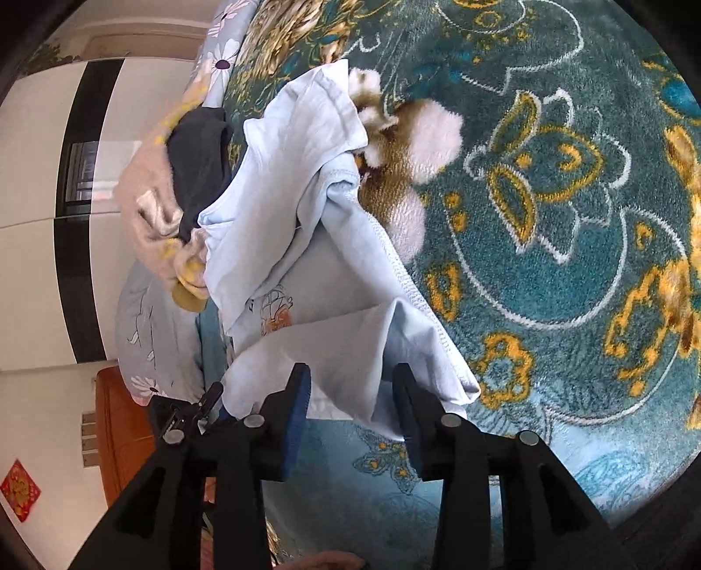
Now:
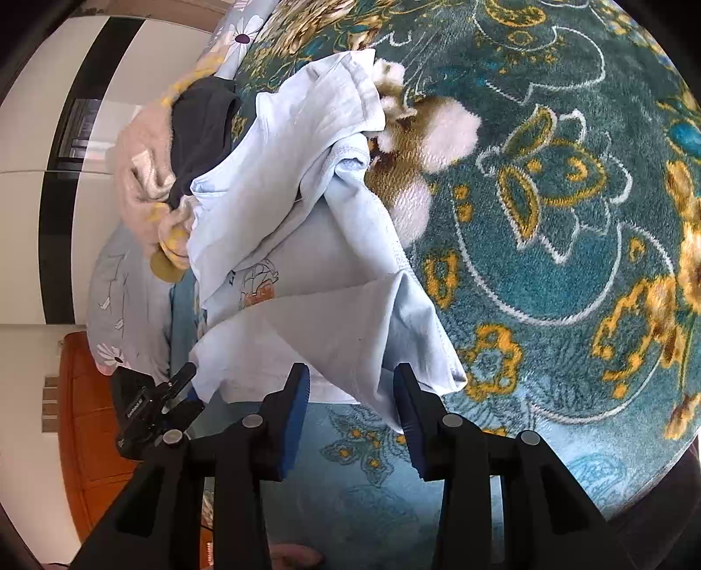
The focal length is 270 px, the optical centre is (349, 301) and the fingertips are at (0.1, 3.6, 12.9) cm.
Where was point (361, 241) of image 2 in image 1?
[361, 264]
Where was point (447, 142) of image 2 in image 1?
[432, 148]
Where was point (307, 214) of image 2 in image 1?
[309, 240]
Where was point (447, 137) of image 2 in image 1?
[431, 142]
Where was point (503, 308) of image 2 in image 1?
[509, 316]
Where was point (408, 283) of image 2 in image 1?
[403, 308]
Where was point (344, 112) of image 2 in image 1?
[325, 134]
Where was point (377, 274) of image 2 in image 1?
[382, 296]
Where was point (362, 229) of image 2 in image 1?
[361, 252]
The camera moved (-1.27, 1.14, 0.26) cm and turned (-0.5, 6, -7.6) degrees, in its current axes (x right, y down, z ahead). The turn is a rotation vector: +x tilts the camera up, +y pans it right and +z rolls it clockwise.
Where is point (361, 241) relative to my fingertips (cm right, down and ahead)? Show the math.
In image 1: (361, 264)
Lens distortion: small
Without the rotation = (361, 264) rotated by (0.5, -6, 7.6) degrees = (338, 262)
Parallax in x = 338 - 361 = -23 px
Pixels from centre = 338 - 349 = -11 px
Depth = (focal length * move right - pixels from centre * move ahead) / parallax = (270 * (-1.27) - (-11) * 0.26) / (-23) = (-342.9 - (-2.86)) / (-23) = -340.04 / (-23) = 14.8 cm
Right of the camera = (x - centre x) * depth / focal length = (361 - 349) * 14.8 / 270 = 0.7 cm
Down from the camera = (y - centre y) * depth / focal length = (241 - 301) * 14.8 / 270 = -3.3 cm
Offset = (right, down, depth) - fingertips = (0.7, -3.3, 14.8) - (0.1, 3.6, 12.9) = (0.6, -6.9, 1.9) cm
Would the fingertips close on that exact spot? no
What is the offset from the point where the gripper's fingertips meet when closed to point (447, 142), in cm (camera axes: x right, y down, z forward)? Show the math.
In image 1: (432, 148)
Lens distortion: too large to triangulate
Estimated depth ≈ 12.2 cm
Right of the camera ≈ 5.4 cm
Down from the camera ≈ -8.7 cm
Offset = (right, down, depth) - fingertips = (5.4, -8.7, 12.2) - (0.1, 3.6, 12.9) = (5.3, -12.3, -0.7) cm
Would the fingertips close on that exact spot? no
